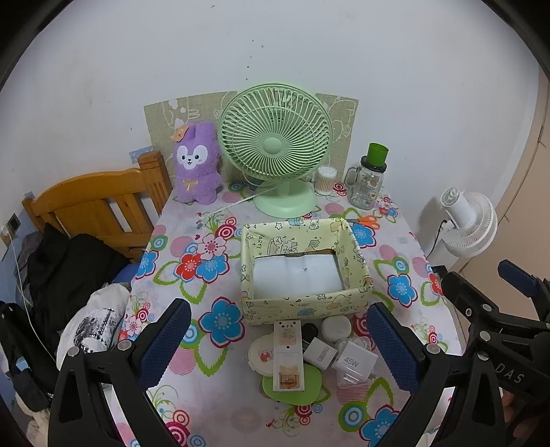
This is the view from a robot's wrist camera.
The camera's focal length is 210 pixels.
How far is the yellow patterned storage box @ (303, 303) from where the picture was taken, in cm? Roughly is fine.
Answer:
28 centimetres
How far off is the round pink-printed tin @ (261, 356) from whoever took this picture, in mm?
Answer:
298 millimetres
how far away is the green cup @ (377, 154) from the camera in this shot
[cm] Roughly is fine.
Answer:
45 centimetres
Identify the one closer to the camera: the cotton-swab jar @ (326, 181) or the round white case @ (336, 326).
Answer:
the round white case
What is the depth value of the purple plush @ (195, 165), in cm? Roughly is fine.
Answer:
49 centimetres
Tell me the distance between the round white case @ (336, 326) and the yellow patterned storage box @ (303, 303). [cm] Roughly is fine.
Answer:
10 centimetres
